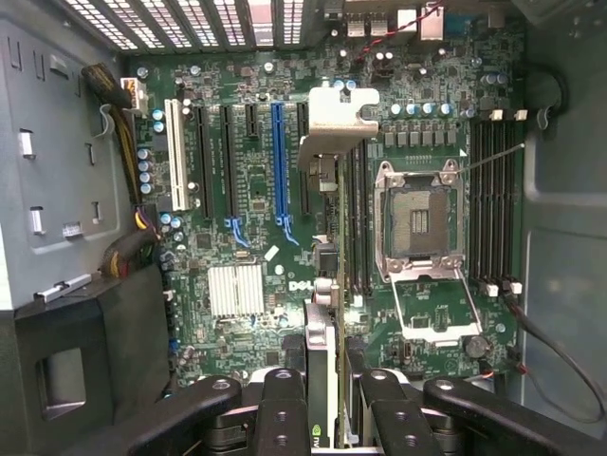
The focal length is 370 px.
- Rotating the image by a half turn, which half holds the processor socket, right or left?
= left
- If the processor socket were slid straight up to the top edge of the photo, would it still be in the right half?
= yes
